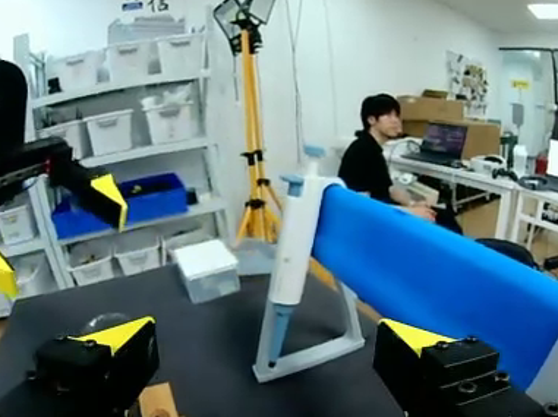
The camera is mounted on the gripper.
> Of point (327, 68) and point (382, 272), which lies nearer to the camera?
point (382, 272)
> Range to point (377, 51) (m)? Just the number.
2.84
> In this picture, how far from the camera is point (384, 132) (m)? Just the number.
1.55
